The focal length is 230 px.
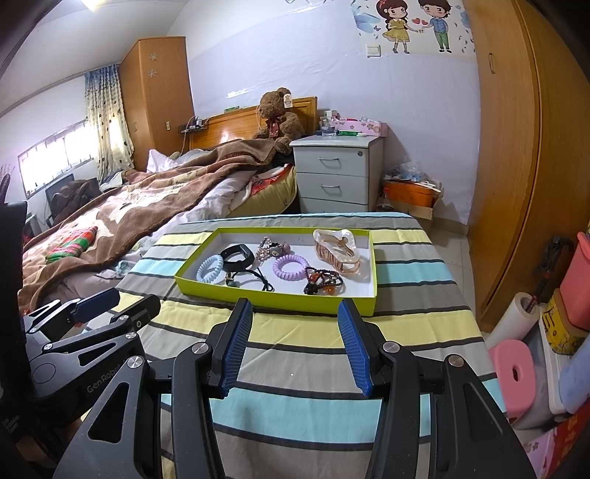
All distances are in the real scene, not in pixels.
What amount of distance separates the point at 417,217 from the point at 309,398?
3.810ft

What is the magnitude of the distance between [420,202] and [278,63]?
55.60 inches

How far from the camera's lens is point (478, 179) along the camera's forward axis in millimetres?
946

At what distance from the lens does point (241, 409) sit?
0.17 meters

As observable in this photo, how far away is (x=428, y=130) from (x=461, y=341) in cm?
133.7

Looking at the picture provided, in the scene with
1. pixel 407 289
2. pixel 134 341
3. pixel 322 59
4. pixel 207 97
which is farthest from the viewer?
pixel 207 97

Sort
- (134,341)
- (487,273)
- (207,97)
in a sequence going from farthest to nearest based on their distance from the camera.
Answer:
1. (207,97)
2. (487,273)
3. (134,341)

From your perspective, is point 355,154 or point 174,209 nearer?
point 174,209

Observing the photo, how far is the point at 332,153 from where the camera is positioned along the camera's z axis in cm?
99.8

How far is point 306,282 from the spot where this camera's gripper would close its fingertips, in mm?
187

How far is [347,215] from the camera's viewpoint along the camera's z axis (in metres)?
0.47

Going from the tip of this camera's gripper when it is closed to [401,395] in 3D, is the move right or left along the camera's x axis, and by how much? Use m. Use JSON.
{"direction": "right", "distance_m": 0.032}

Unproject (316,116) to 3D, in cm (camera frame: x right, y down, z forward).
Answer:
(14.9, -85.1, 130.0)

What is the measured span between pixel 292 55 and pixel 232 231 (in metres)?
1.58

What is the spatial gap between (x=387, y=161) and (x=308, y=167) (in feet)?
1.86

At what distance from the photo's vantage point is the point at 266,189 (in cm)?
107.2

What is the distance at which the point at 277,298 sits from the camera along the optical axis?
0.26 m

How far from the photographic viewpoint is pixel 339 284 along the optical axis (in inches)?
11.53

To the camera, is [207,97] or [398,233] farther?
[207,97]

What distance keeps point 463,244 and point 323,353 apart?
138.7 cm

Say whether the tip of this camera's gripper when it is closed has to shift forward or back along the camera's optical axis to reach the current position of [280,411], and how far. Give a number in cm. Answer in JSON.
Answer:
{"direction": "forward", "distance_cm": 4.0}

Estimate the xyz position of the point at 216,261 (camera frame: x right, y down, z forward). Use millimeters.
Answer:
(-133, 23, 377)

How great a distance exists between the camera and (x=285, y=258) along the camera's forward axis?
354 mm

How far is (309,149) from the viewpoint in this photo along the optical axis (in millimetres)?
1043

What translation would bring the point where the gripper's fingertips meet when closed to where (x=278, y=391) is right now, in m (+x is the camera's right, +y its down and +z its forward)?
(-0.016, 0.103, 0.058)

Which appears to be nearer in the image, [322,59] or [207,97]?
[322,59]

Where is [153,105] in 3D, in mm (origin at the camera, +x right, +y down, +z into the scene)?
(-1363, -1390, 1583)
